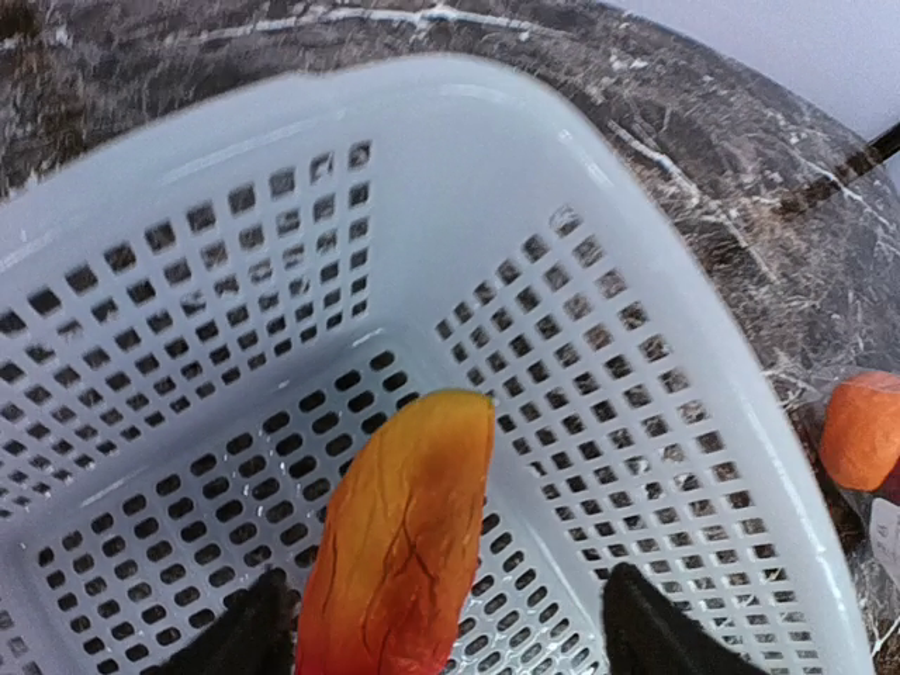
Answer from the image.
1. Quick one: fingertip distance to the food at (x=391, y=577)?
Around 2.6 centimeters
